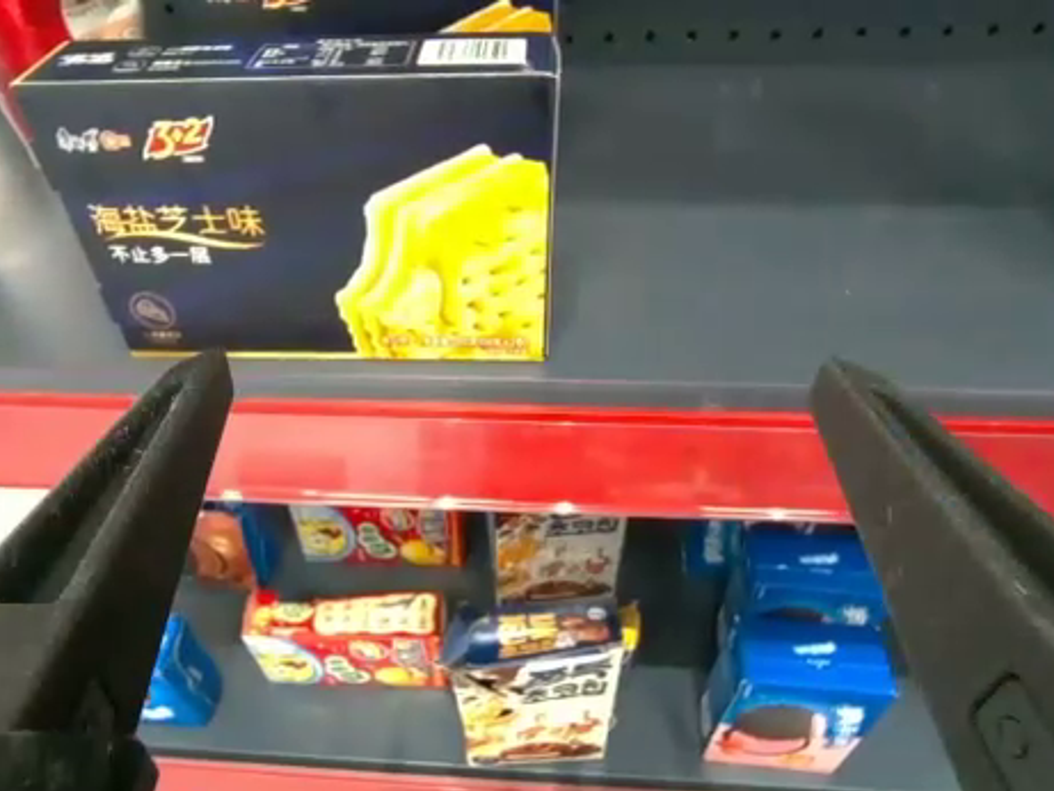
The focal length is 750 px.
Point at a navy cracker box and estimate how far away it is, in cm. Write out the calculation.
Location: (302, 181)
Edges: (60, 197), (549, 197)
Apparent size = 549 - 60 = 489 px
True size ≈ 15.3 cm
Depth = focal length * true size / apparent size = 750 * 15.3 / 489 = 23.5 cm
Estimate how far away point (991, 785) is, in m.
0.082
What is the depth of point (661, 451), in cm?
25.7
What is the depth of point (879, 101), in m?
0.366
